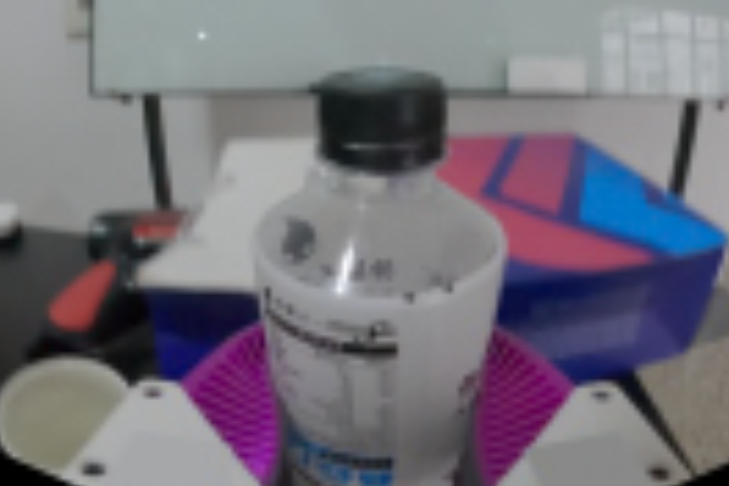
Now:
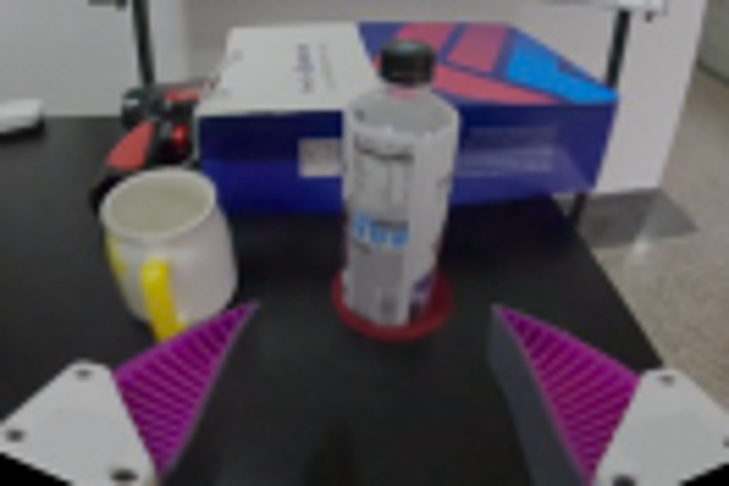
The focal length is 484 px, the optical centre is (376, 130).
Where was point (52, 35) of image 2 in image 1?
[70, 123]
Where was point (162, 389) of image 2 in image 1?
on the gripper
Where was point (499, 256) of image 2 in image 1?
hidden
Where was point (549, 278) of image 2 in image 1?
out of view
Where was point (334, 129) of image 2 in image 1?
hidden
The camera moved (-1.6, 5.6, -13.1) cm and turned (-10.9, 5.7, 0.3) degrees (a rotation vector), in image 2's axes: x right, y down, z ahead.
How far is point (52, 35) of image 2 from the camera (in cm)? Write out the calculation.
Match in image 1: (70, 123)
Lens distortion: too large to triangulate
Depth: about 122.6 cm
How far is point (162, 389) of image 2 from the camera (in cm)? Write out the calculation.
Match in image 1: it moves with the camera, so can't triangulate
Depth: about 9.6 cm
